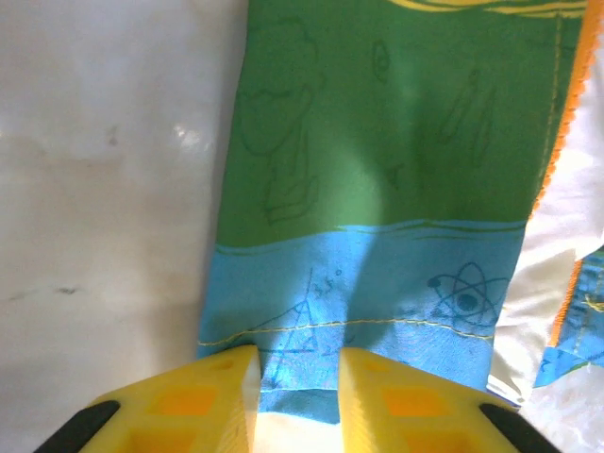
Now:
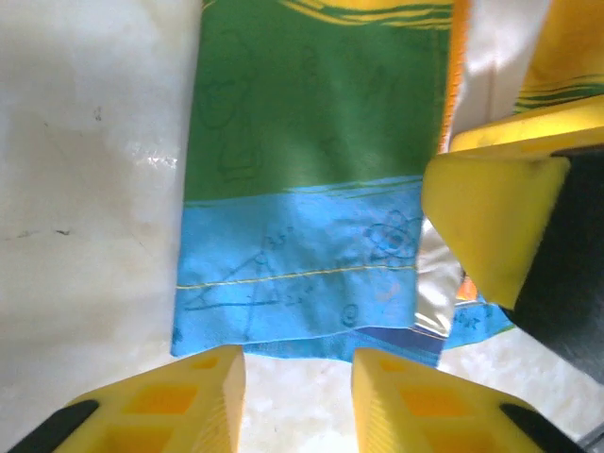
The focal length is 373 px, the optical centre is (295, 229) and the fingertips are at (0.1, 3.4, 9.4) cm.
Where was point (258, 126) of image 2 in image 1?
[315, 152]
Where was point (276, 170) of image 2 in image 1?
[330, 204]
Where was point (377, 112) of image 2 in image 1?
[463, 134]
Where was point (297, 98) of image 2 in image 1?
[364, 113]
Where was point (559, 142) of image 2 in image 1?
out of view
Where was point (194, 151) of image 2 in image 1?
[233, 184]
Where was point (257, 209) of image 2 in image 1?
[303, 253]
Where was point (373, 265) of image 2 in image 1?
[435, 322]
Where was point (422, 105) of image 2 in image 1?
[528, 124]
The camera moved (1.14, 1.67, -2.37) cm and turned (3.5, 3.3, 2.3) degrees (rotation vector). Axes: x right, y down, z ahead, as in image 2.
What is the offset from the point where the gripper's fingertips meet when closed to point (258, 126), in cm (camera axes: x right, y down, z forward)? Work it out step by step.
Match in image 1: (315, 152)
Lens distortion: small
Corrected for the turn = (315, 152) rotated by (-3.5, -3.3, -2.3) degrees = (291, 175)
Parallax in y = 175 - 126 = 49 px
Pixels from centre = 175 - 229 = -54 px
Depth = (focal length · move down - pixels from centre · move ahead) / parallax = (373 · 1.67 - (-54) · (-2.37)) / 49 = (622.91 - 127.98) / 49 = 494.93 / 49 = 10.1 cm
Right of the camera = (x - centre x) · depth / focal length = (258 - 295) · 10.1 / 373 = -1.0 cm
Down from the camera = (y - centre y) · depth / focal length = (126 - 229) · 10.1 / 373 = -2.8 cm
Offset = (right, down, depth) - fingertips = (-1.0, -2.8, 10.1) - (0.1, 3.4, 9.4) = (-1.1, -6.2, 0.7) cm
Between the fingers? no
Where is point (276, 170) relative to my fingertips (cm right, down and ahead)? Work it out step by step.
Match in image 1: (330, 204)
Lens distortion: small
Corrected for the turn = (330, 204) rotated by (-3.5, -3.3, -2.3) degrees = (308, 226)
Parallax in y = 226 - 170 = 56 px
Pixels from centre = 226 - 229 = -3 px
Depth = (focal length · move down - pixels from centre · move ahead) / parallax = (373 · 1.67 - (-3) · (-2.37)) / 56 = (622.91 - 7.11) / 56 = 615.8 / 56 = 11.0 cm
Right of the camera = (x - centre x) · depth / focal length = (276 - 295) · 11.0 / 373 = -0.6 cm
Down from the camera = (y - centre y) · depth / focal length = (170 - 229) · 11.0 / 373 = -1.7 cm
Offset = (right, down, depth) - fingertips = (-0.6, -1.7, 11.0) - (0.1, 3.4, 9.4) = (-0.7, -5.1, 1.6) cm
Between the fingers? no
